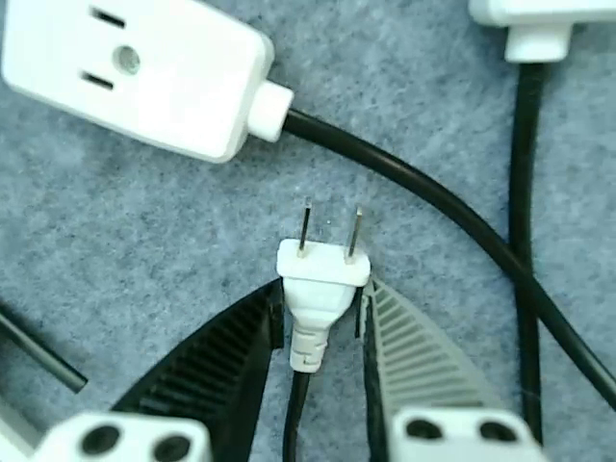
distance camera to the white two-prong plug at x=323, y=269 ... 112 mm
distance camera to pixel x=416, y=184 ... 106 mm
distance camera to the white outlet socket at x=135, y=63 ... 87 mm
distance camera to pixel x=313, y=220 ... 117 mm
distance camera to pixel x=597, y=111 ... 103 mm
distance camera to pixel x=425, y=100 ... 104 mm
